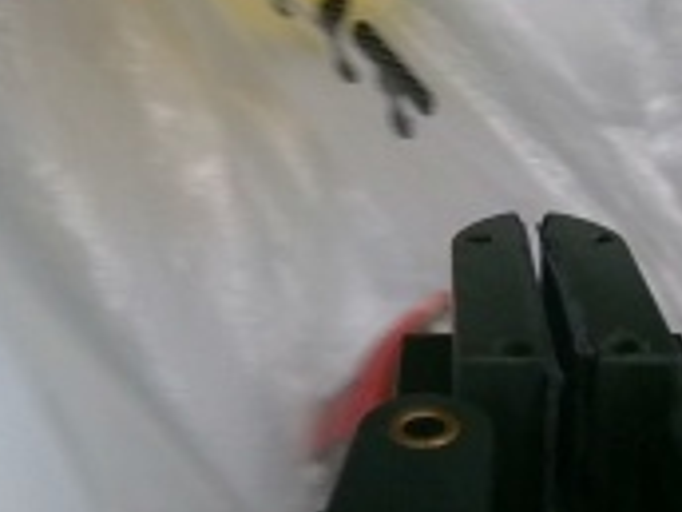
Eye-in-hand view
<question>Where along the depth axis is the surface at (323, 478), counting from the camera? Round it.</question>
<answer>Looks like 10 in.</answer>
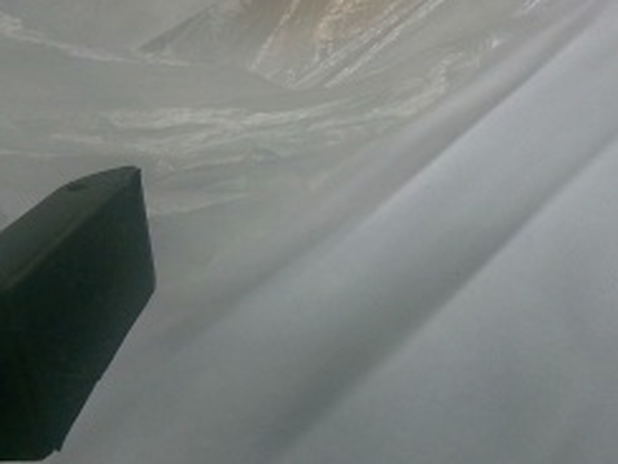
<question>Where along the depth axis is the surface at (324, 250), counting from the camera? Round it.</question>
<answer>Looks like 6 in.</answer>
